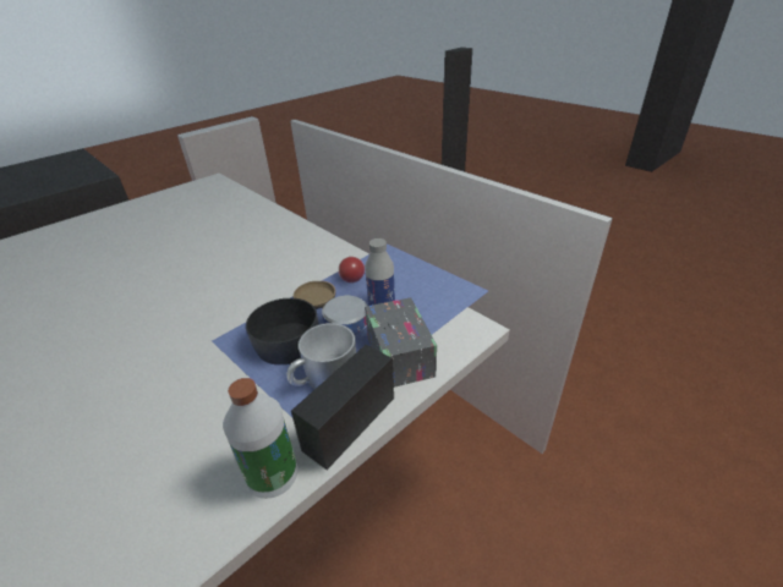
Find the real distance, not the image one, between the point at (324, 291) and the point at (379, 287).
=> approx. 16.6 centimetres
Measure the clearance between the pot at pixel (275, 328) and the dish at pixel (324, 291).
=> approx. 3.2 centimetres
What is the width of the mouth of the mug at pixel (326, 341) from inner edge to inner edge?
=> approx. 8.3 centimetres
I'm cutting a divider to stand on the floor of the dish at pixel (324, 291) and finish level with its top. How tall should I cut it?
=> approx. 1.3 centimetres
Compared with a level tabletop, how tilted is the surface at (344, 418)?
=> approx. 90 degrees
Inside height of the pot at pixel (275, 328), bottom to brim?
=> approx. 5.5 centimetres
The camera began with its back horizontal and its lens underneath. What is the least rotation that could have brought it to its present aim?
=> approx. 53 degrees
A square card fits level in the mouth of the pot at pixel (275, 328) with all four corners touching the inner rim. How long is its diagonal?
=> approx. 11.7 centimetres
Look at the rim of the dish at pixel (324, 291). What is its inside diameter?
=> approx. 8.0 centimetres
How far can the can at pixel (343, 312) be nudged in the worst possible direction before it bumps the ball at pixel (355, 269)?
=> approx. 6.7 centimetres
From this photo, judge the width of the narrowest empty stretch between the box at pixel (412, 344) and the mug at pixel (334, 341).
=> approx. 3.3 centimetres
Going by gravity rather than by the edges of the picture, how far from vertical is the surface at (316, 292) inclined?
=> approx. 88 degrees
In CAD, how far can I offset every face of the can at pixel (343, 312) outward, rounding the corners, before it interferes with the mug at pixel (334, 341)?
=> approx. 4.8 centimetres
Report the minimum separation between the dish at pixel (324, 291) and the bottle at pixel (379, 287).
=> approx. 7.5 centimetres
